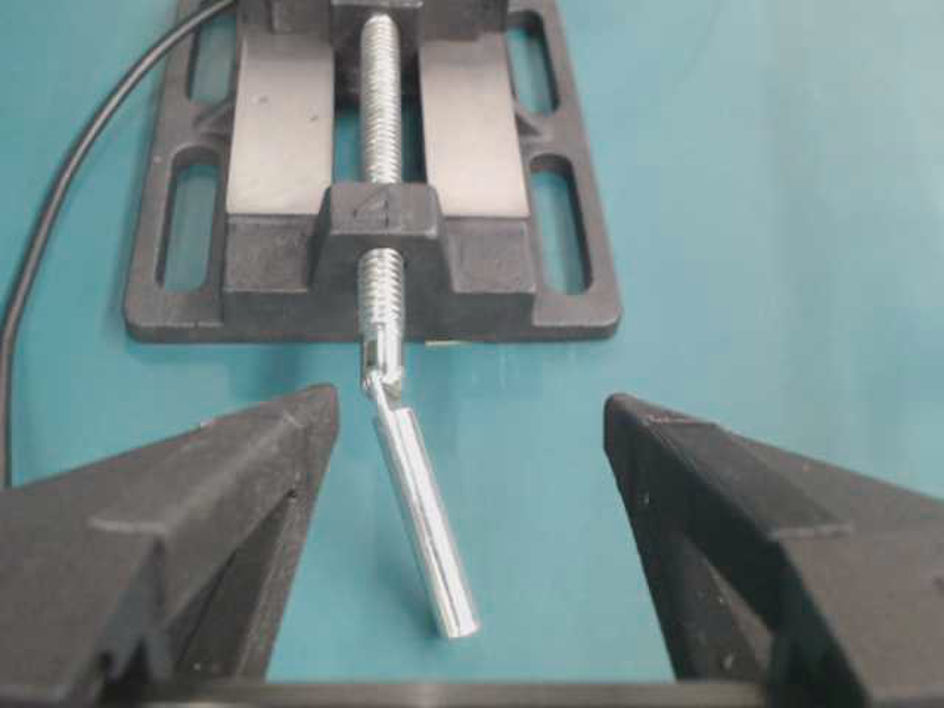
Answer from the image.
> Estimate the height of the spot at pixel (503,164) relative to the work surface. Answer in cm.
2.9 cm
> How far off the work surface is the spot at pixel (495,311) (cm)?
1.7 cm
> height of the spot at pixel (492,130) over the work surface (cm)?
2.8 cm
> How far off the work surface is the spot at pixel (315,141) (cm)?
3.0 cm
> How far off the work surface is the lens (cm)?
25.9 cm
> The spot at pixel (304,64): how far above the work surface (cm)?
2.9 cm
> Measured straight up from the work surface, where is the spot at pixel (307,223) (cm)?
2.9 cm
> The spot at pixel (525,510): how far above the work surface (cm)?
0.0 cm
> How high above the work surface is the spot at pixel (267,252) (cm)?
2.9 cm
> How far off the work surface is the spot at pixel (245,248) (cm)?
3.0 cm
